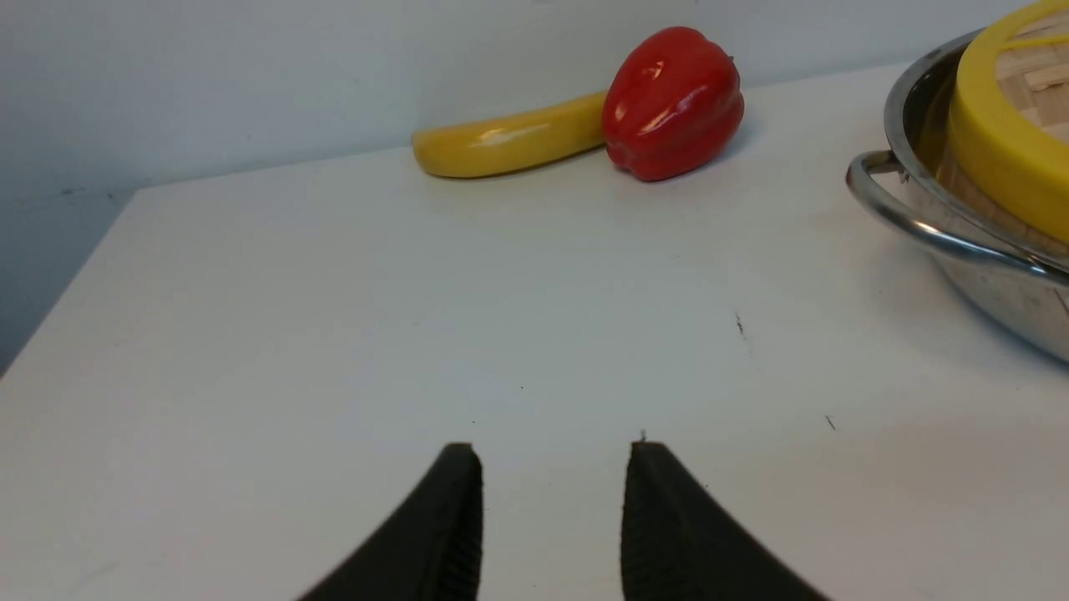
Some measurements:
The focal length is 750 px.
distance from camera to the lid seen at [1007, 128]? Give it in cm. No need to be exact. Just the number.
29
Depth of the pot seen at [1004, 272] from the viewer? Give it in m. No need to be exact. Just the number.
0.26
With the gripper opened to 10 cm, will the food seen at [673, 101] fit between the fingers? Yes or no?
Yes
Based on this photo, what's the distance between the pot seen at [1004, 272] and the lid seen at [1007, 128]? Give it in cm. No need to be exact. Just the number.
7
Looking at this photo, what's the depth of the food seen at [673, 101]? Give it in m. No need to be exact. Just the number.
0.43
